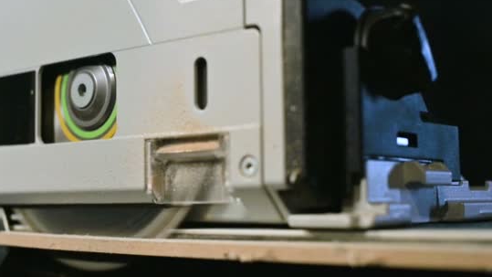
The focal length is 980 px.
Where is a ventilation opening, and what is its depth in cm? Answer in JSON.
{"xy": [201, 83], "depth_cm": 45.5}
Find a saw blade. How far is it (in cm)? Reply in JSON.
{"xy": [103, 223], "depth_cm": 49.8}
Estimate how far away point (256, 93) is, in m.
0.43
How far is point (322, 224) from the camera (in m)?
0.42
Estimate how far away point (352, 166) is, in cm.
42.7
